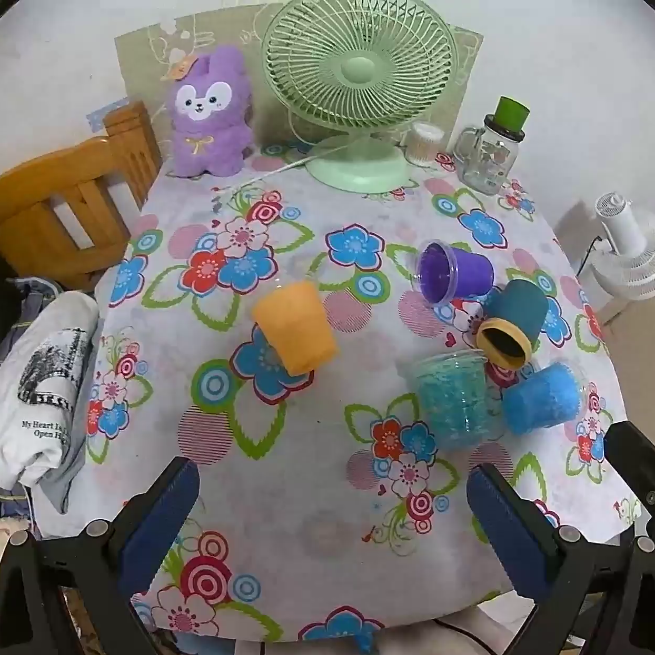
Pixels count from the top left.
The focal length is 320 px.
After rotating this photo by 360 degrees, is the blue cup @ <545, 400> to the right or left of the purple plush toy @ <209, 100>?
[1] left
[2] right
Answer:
2
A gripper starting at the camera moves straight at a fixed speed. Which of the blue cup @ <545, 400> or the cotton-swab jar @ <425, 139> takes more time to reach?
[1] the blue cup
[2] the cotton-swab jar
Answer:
2
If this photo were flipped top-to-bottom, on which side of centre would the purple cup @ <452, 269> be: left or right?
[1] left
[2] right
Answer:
2
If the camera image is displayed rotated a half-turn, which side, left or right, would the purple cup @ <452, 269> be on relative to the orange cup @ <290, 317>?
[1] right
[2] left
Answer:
2
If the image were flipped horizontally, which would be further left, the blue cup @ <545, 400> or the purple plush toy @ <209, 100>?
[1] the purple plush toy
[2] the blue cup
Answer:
2
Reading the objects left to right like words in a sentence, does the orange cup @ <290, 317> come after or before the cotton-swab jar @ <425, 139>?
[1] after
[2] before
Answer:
2
